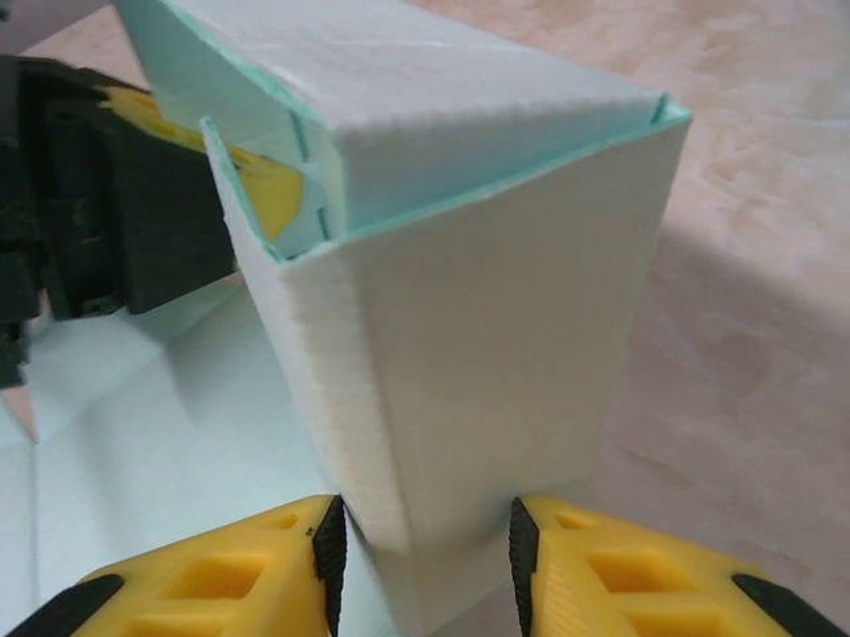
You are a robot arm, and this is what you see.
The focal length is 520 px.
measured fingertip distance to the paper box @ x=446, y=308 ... 4.7 cm.
